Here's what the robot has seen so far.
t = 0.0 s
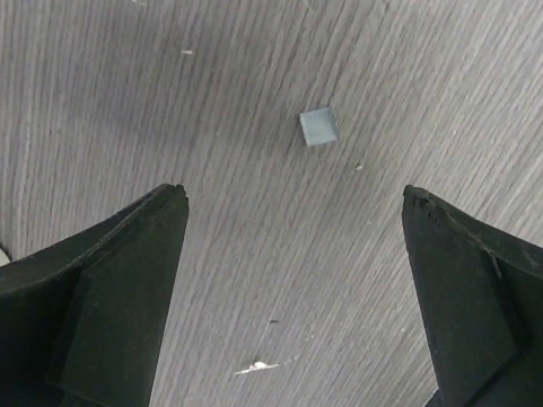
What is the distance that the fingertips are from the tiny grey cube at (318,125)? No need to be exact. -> 3 cm
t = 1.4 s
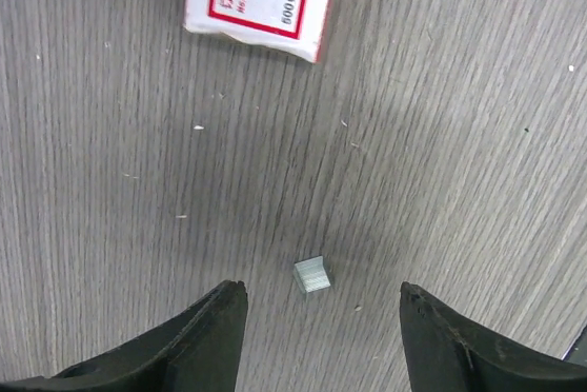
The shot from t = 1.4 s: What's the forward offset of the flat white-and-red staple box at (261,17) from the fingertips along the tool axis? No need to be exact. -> 4 cm
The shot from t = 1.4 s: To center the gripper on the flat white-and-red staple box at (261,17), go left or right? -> left
